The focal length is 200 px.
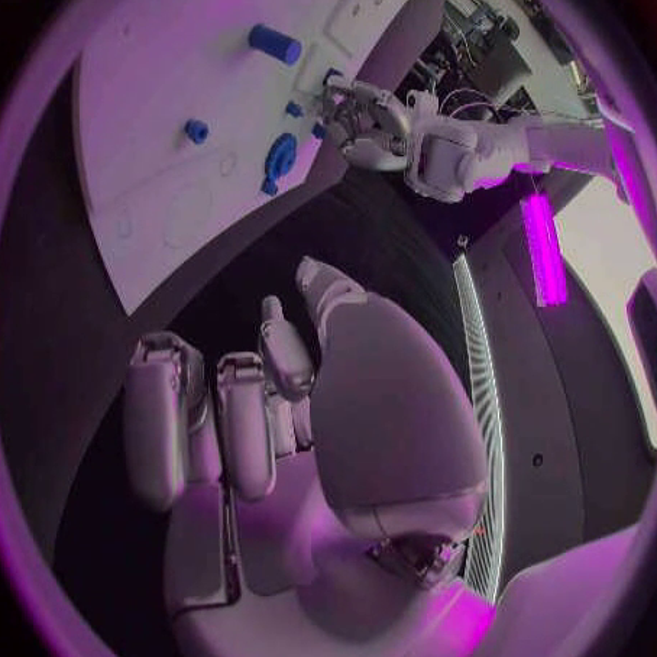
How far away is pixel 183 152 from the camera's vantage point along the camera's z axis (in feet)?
0.34

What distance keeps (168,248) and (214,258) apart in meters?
0.12

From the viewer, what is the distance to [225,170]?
16.6 centimetres

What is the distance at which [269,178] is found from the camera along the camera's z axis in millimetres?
246

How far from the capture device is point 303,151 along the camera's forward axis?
0.966 feet

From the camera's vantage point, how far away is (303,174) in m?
0.37

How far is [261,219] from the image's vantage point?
34.9cm

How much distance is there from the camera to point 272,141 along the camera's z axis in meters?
0.20

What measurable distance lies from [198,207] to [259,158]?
0.10m

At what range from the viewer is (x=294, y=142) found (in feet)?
0.76

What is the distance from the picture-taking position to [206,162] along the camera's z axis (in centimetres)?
13.6

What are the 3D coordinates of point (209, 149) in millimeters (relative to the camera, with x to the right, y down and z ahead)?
(-106, -128, 128)

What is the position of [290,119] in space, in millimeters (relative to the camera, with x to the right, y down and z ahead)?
(-50, -221, 200)

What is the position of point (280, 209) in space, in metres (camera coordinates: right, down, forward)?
(-0.108, -0.214, 0.399)
